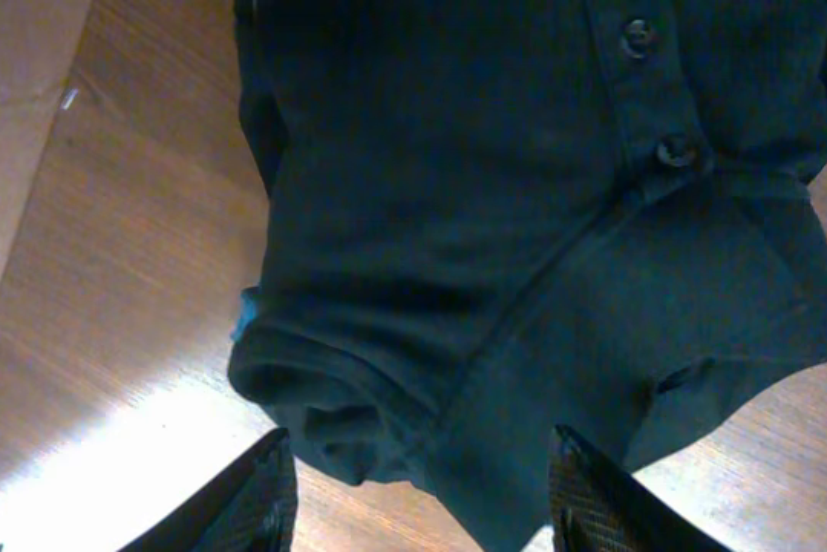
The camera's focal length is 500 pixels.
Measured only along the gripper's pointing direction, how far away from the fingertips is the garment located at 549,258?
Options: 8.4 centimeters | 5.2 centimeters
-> 8.4 centimeters
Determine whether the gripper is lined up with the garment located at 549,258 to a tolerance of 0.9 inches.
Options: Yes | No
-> No
